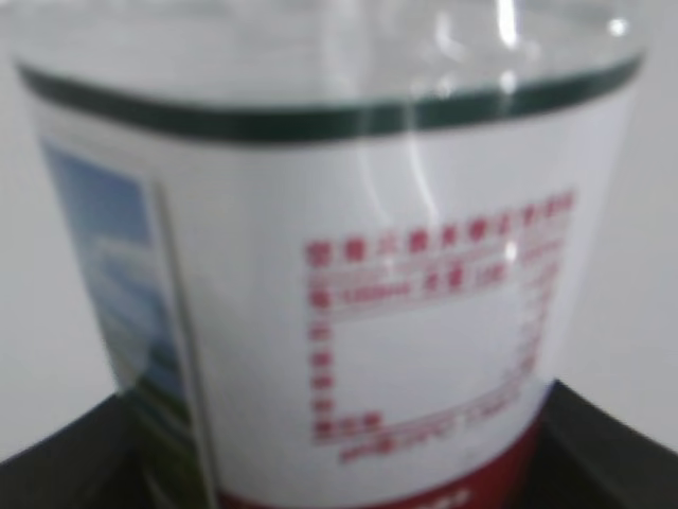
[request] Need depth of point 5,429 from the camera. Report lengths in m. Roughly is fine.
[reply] ~0.29 metres
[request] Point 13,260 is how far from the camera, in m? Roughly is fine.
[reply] ~0.31 metres
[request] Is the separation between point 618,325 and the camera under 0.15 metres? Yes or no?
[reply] No
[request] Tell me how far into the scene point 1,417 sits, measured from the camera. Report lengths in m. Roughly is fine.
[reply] ~0.29 metres
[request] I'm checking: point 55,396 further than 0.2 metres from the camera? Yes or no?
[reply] Yes
